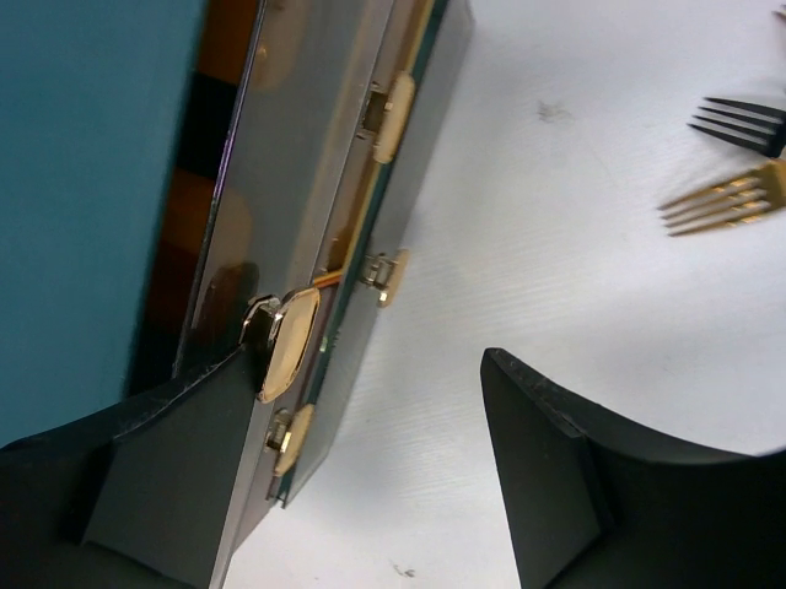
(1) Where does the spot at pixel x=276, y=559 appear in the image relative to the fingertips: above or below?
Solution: The spot at pixel x=276, y=559 appears below the fingertips in the image.
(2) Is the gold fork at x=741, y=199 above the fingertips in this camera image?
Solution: Yes.
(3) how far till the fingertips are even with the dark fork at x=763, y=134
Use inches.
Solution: The dark fork at x=763, y=134 is 6.1 in ahead.
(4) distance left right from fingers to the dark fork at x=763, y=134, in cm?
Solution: Best guess: 21.0 cm right.
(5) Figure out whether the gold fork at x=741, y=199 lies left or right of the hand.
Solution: Right, no doubt.
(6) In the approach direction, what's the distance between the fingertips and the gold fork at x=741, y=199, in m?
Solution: About 0.134 m, forward only.
